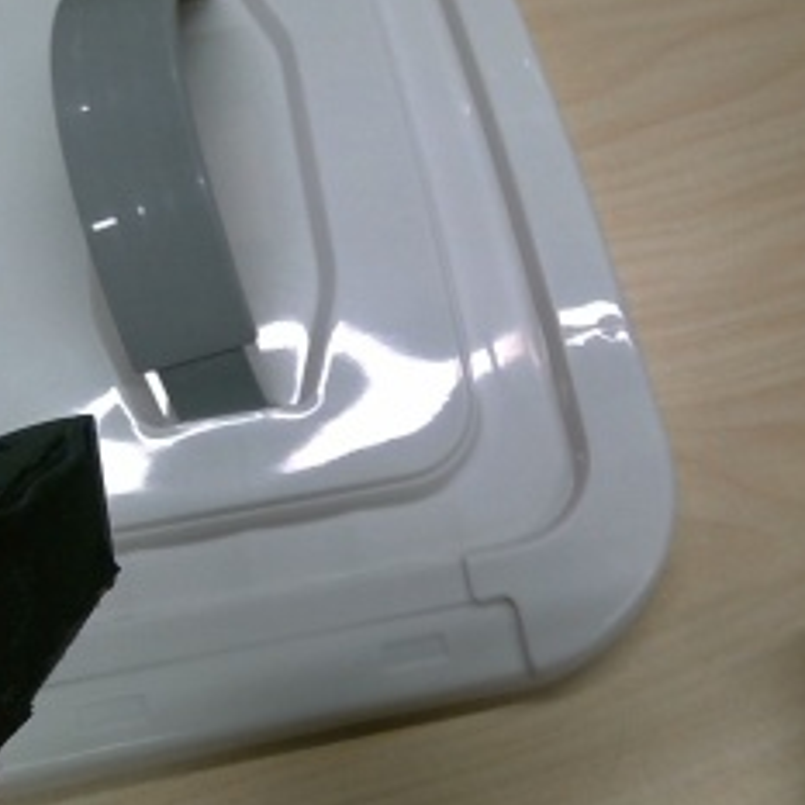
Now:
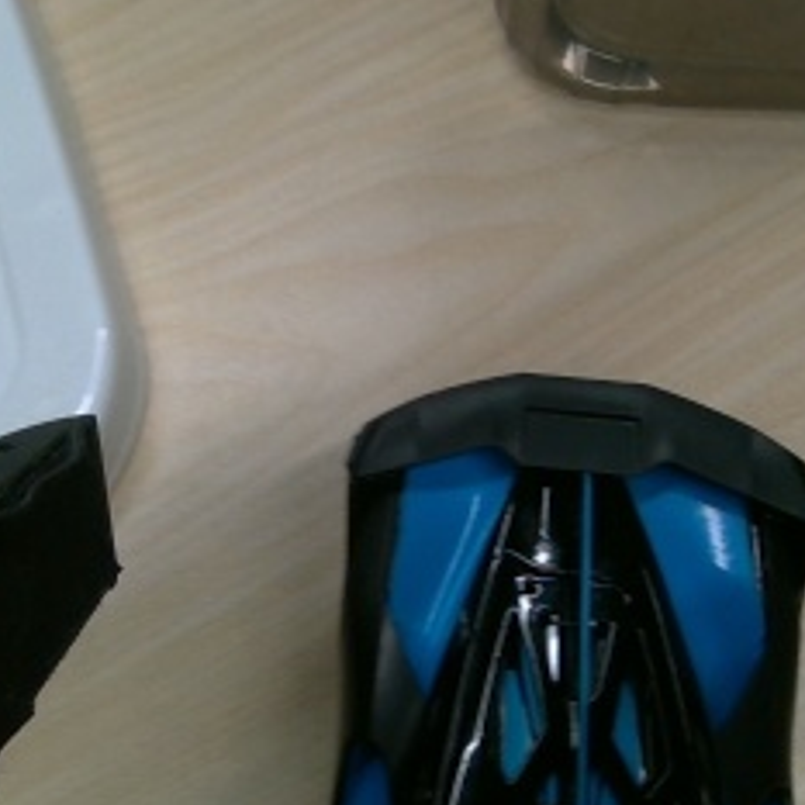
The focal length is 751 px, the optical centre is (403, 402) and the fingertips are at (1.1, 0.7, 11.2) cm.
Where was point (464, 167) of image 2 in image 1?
out of view
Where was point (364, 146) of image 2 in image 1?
out of view
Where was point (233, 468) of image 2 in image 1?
[748, 615]
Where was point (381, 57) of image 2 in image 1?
out of view
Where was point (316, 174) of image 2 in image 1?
out of view
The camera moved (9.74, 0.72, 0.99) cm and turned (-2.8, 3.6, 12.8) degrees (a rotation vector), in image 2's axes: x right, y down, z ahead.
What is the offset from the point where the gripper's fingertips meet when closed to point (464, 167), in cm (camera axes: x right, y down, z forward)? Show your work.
Match in image 1: out of view, so can't triangulate
Estimated depth ≈ 16.5 cm
Right of the camera = (x - centre x) · depth / focal length = (464 - 403) · 16.5 / 751 = 1.3 cm
Down from the camera = (y - centre y) · depth / focal length = (167 - 402) · 16.5 / 751 = -5.2 cm
Offset = (right, down, depth) - fingertips = (1.3, -5.2, 16.5) - (1.1, 0.7, 11.2) = (0.2, -5.9, 5.3) cm
Between the fingers? no
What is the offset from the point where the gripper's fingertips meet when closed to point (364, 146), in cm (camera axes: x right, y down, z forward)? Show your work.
Match in image 1: out of view, so can't triangulate
Estimated depth ≈ 16.7 cm
Right of the camera = (x - centre x) · depth / focal length = (364 - 403) · 16.7 / 751 = -0.9 cm
Down from the camera = (y - centre y) · depth / focal length = (146 - 402) · 16.7 / 751 = -5.7 cm
Offset = (right, down, depth) - fingertips = (-0.9, -5.7, 16.7) - (1.1, 0.7, 11.2) = (-2.0, -6.4, 5.5) cm
Between the fingers? no
